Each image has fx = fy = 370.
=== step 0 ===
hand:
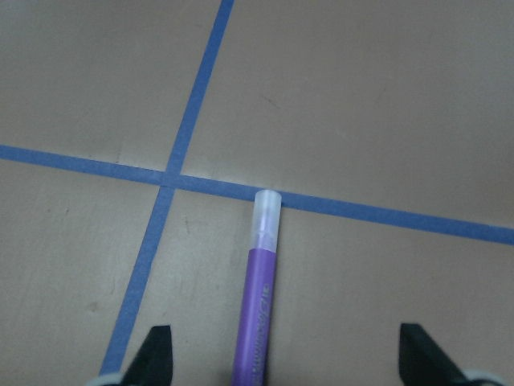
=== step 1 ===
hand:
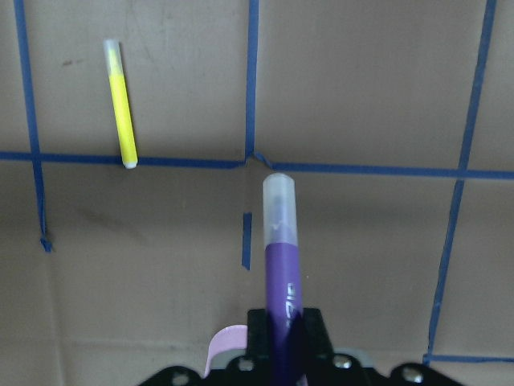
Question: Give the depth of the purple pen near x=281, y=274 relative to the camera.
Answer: 0.156 m

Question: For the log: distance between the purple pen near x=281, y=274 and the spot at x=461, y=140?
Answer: 0.341 m

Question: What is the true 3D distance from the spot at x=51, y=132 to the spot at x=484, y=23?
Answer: 0.471 m

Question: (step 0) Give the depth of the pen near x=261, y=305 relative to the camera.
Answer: 0.191 m

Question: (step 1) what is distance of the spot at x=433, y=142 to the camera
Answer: 0.408 m

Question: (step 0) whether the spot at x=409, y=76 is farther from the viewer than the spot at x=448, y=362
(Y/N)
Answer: Y

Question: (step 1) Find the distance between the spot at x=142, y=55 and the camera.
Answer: 0.386 m

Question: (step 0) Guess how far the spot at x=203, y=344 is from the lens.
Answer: 0.195 m

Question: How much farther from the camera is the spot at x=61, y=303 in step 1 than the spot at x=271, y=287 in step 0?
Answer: 0.265 m

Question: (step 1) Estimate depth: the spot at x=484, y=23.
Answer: 0.377 m

